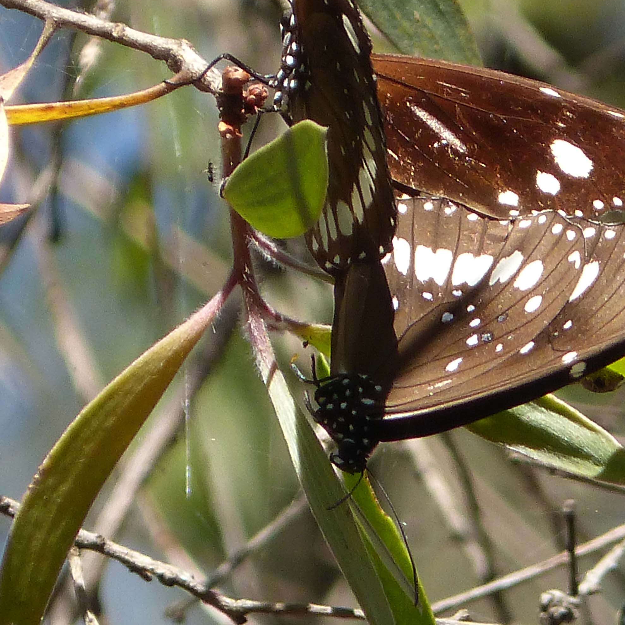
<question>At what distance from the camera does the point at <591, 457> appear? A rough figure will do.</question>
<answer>Approx. 16 cm.</answer>
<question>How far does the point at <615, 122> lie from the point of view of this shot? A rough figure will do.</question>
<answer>Approx. 18 cm.</answer>
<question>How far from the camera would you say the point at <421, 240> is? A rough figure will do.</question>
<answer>Approx. 17 cm.</answer>
